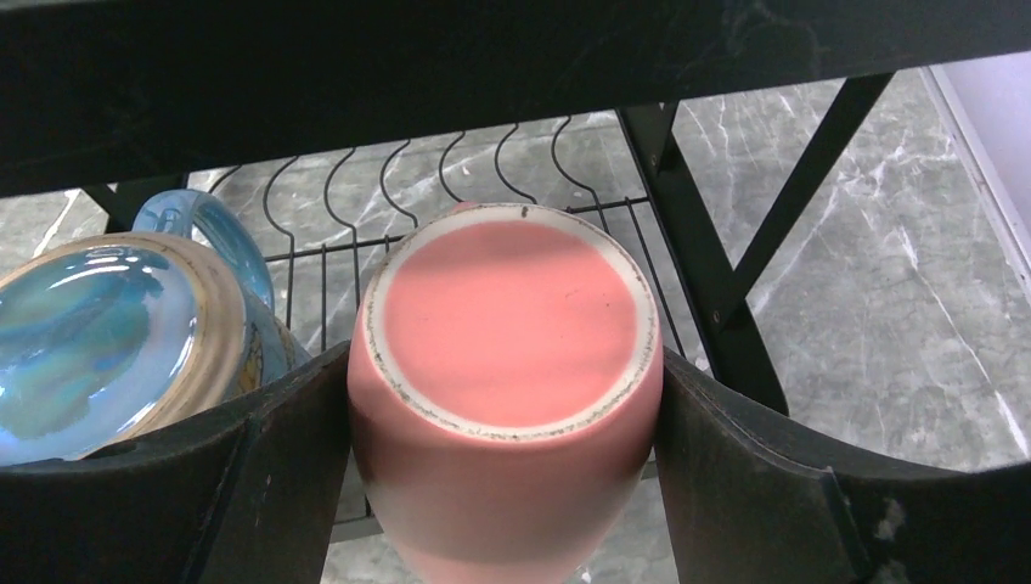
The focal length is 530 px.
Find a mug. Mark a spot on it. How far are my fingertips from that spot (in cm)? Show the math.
Where the fingertips would meet: at (504, 356), depth ≈ 14.9 cm
Mug: at (506, 358), depth ≈ 10.2 cm
Ahead = object depth - fingertip depth = 10.2 - 14.9 = -4.7 cm
Right of the fingertips ≈ 0.2 cm
Down from the fingertips ≈ -0.5 cm
Distance = √(ahead² + right² + down²) = √((-4.7)² + 0.2² + (-0.5)²) = 4.7 cm
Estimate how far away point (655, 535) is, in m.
0.243
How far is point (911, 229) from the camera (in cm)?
33.2
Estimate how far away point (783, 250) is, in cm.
32.4
